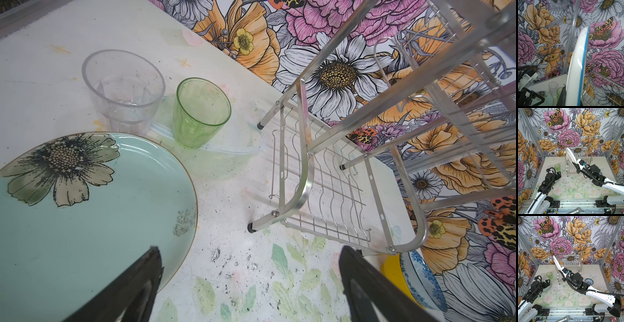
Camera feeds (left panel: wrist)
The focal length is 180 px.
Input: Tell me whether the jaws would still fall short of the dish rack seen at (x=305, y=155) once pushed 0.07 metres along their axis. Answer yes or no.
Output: Yes
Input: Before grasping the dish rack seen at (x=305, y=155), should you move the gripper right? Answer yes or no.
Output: Yes
